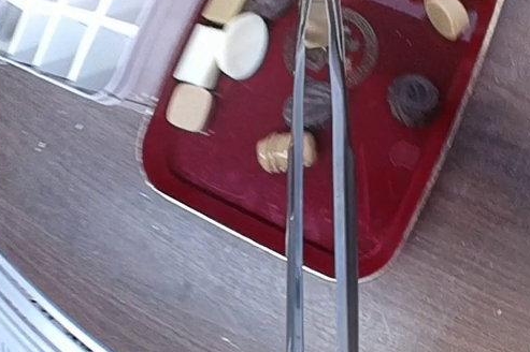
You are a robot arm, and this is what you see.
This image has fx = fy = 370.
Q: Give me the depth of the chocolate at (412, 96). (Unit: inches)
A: 7.1 inches.
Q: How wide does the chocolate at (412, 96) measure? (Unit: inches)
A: 1.1 inches.
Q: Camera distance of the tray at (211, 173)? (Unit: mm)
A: 218 millimeters.
